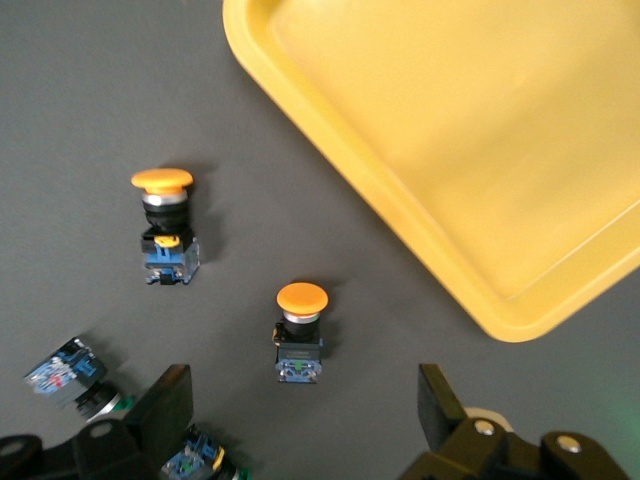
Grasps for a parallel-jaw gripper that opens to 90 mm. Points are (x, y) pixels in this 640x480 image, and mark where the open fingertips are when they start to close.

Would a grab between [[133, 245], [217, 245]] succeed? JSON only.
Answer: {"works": true}

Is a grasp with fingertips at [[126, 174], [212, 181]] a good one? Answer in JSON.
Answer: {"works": true}

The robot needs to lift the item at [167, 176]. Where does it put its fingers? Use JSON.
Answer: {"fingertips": [[138, 220], [207, 225]]}

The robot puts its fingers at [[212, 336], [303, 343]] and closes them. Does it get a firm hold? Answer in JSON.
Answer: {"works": false, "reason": "finger_hits_object"}

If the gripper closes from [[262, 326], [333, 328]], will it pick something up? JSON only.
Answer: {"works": true}

